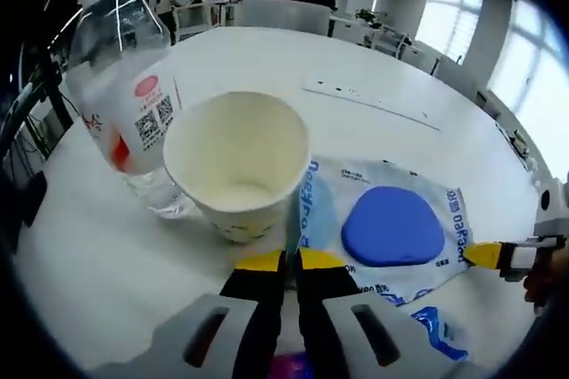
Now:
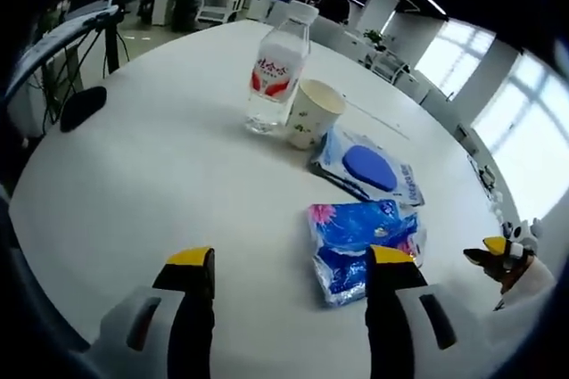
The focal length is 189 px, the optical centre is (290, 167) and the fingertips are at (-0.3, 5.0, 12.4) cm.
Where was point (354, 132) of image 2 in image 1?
[365, 160]
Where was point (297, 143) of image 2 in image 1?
[233, 237]
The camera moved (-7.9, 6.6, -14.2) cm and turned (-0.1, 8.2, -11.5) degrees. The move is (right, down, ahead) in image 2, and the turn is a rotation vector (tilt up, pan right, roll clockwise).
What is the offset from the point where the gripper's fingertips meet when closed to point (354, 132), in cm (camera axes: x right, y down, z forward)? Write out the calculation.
Match in image 1: (365, 160)
Lens distortion: small
Without the rotation = (365, 160) rotated by (0.1, -8.2, 11.5) degrees = (335, 172)
Disparity in y = 172 - 132 = 40 px
Pixels from centre = 172 - 167 = 5 px
Depth = (focal length * move down - pixels from centre * move ahead) / disparity = (189 * 6.6 - 5 * (-14.2)) / 40 = (1247.4 - (-71)) / 40 = 1318.4 / 40 = 33.0 cm
Right of the camera ≈ 11.8 cm
Down from the camera ≈ -6.4 cm
From the fingertips = (right, down, depth) - fingertips = (11.8, -6.4, 33.0) - (-0.3, 5.0, 12.4) = (12.1, -11.4, 20.6) cm
Would the fingertips close on that exact spot? no
